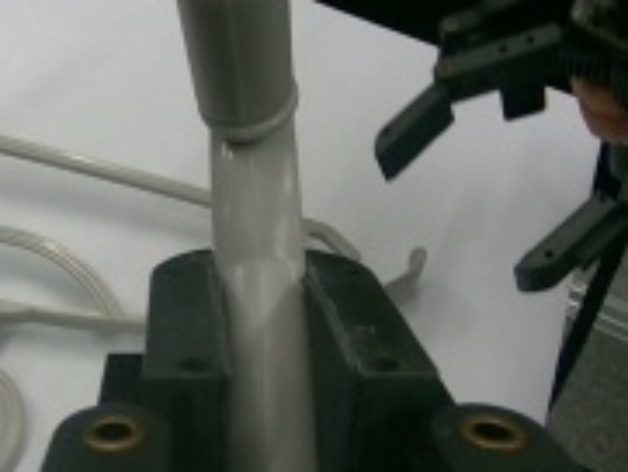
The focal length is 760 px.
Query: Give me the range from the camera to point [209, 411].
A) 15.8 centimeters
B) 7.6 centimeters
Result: B
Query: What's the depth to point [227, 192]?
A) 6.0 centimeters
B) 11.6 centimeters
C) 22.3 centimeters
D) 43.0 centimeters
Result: B
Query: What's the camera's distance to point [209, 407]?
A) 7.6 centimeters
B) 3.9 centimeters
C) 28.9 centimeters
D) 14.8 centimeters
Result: A
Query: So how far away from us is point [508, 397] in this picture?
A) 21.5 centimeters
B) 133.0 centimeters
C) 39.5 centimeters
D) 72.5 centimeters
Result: C
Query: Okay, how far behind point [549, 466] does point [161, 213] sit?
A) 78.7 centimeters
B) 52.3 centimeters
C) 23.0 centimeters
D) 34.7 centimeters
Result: D
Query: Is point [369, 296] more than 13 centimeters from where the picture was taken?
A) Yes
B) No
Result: B
